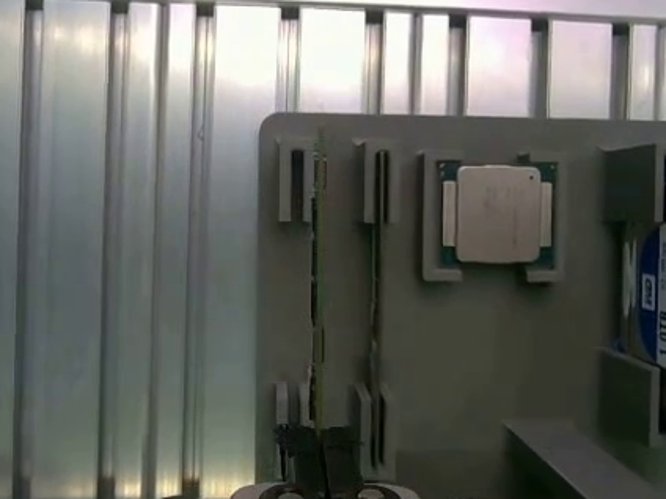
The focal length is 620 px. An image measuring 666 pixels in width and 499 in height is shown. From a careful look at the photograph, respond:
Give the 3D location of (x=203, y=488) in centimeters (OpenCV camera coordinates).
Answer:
(-6.1, 11.2, 29.2)

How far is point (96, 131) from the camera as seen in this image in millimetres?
278

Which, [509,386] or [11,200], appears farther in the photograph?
[509,386]

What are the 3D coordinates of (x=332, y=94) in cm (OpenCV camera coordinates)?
(-0.1, -7.3, 28.7)

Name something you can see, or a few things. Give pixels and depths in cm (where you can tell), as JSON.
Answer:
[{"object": "ram", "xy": [316, 287]}, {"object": "grey holder", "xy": [494, 352], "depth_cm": 29.5}]

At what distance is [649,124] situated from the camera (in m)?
0.300

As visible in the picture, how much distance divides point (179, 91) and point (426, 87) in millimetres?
116

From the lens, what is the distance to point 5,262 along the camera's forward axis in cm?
27.7

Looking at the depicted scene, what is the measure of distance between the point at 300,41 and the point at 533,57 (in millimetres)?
112

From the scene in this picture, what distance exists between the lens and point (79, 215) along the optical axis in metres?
0.279

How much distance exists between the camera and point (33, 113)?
275 mm

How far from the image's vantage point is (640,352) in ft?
0.921

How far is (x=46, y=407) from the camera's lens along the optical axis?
0.930 ft

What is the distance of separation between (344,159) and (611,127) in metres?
0.128

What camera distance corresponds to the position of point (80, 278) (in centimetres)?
28.1

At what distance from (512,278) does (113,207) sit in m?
0.188
